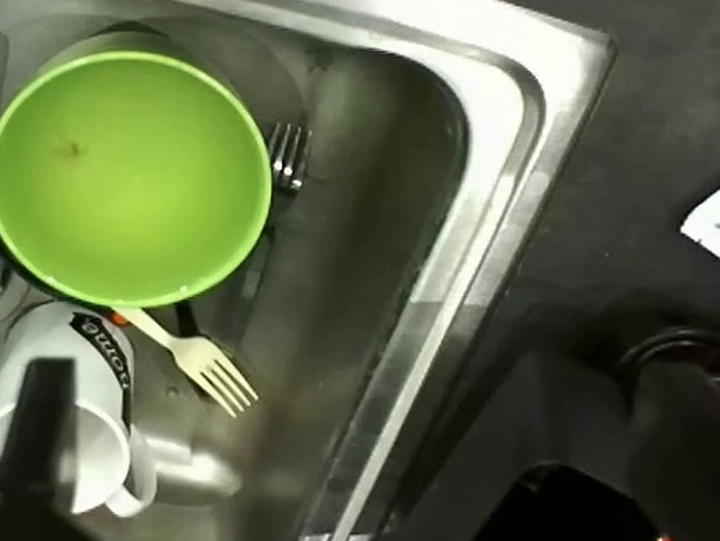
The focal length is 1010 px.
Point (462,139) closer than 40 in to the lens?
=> Yes.
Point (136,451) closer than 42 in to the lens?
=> Yes.
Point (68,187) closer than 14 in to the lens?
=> No.
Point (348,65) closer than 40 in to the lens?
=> Yes.
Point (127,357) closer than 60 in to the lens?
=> Yes.
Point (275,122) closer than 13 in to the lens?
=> No.
